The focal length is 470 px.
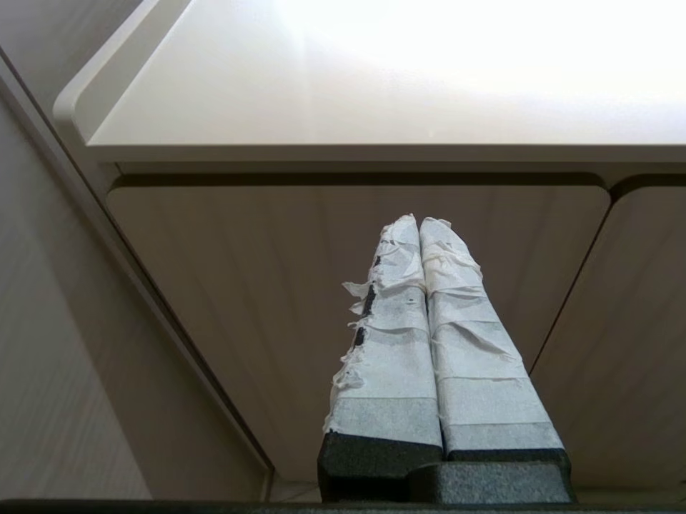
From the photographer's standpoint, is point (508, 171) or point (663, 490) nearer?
point (508, 171)

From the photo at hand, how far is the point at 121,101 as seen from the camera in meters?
0.381

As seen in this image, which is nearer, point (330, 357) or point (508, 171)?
point (508, 171)

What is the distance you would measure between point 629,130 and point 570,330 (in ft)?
0.802

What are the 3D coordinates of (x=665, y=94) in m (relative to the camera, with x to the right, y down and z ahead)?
(0.244, -0.123, 0.333)

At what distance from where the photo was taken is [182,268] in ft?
1.486

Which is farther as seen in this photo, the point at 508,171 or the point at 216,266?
the point at 216,266

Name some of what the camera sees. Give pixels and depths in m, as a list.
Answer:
- cabinet [349,235]: 0.395 m

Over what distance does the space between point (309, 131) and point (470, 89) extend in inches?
5.07

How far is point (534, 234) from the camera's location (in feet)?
1.238

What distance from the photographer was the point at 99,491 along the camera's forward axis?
0.474m

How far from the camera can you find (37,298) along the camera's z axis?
15.82 inches

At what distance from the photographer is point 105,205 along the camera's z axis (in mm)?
422

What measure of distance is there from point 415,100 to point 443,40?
95 mm

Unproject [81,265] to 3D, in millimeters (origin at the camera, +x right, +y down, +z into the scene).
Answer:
(-240, 8, 449)

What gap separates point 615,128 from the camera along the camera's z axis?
0.312 metres

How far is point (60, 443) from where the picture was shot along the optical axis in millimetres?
423

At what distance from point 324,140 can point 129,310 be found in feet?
1.058
